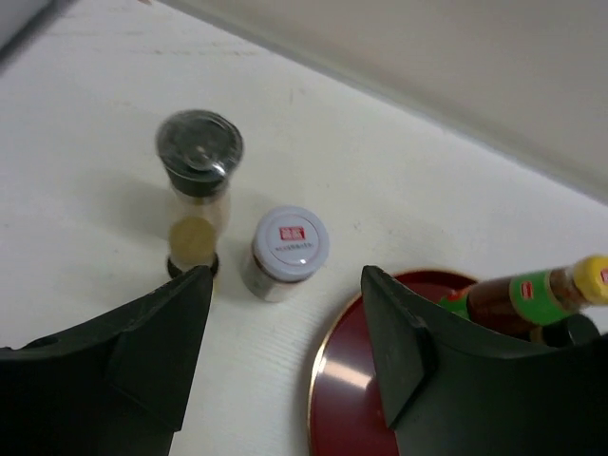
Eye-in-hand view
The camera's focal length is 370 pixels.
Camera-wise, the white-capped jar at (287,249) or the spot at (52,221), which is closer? The white-capped jar at (287,249).
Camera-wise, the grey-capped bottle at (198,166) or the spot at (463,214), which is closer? The grey-capped bottle at (198,166).
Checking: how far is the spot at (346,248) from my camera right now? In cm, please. Roughly 41.8 centimeters.
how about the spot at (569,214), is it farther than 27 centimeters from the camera Yes.
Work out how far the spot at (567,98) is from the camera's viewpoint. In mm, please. Roughly 476 millimeters.
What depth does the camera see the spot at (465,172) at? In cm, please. Roughly 51.4 centimeters.
